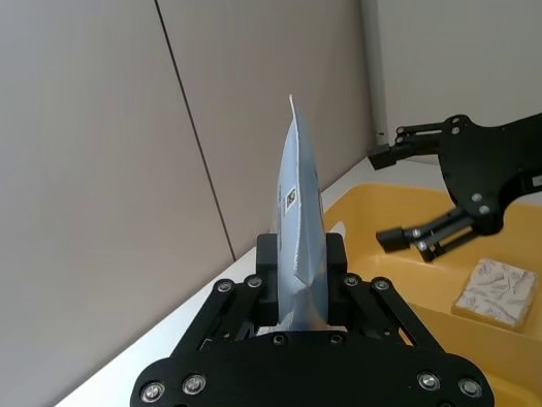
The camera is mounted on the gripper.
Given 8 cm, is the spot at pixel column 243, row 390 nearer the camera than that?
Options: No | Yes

No

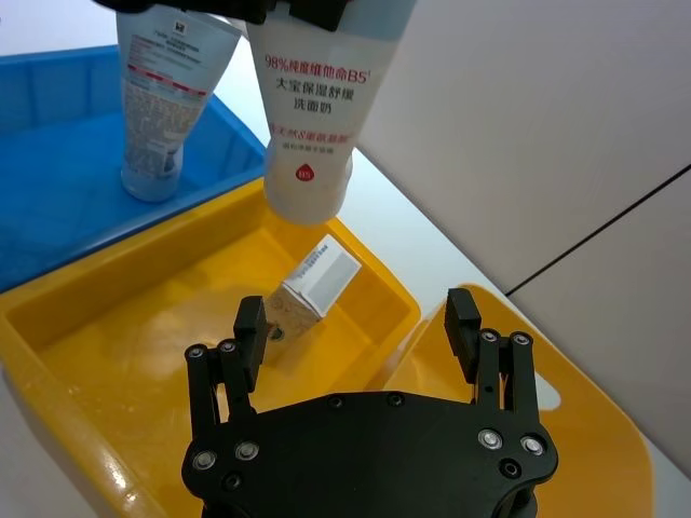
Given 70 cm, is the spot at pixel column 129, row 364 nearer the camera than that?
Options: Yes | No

Yes

